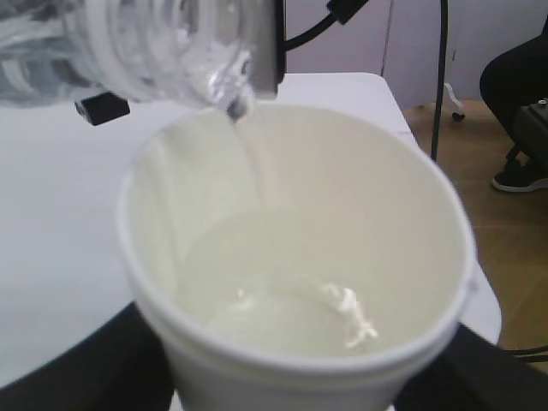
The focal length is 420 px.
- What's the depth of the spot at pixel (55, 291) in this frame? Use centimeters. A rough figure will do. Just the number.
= 27
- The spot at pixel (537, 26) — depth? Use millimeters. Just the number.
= 2022
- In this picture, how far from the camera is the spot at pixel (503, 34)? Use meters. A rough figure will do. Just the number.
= 2.05
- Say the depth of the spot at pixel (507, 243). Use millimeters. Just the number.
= 1447
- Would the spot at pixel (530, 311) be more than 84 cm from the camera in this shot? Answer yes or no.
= Yes
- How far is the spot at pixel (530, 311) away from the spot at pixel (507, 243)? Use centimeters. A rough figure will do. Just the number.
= 29
